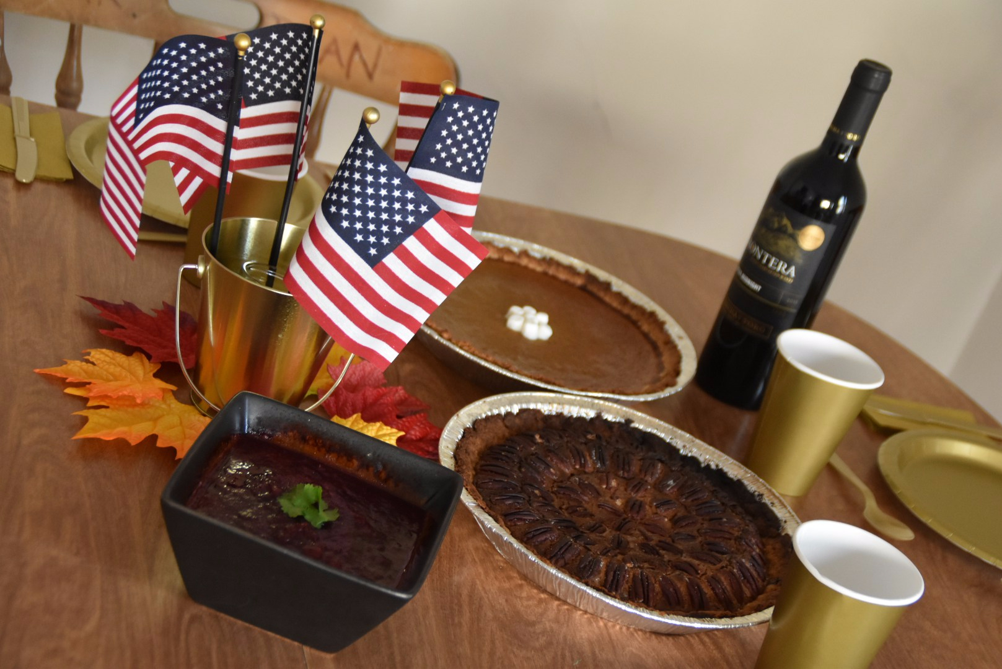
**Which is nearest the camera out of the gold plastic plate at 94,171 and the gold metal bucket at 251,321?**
gold metal bucket

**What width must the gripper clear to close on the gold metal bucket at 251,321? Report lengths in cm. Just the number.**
11.5

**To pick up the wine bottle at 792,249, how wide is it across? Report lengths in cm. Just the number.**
7.0

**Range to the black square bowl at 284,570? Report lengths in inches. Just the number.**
28.7

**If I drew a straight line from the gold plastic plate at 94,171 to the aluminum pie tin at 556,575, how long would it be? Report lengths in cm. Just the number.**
56.0

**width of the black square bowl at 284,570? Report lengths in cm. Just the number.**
12.9

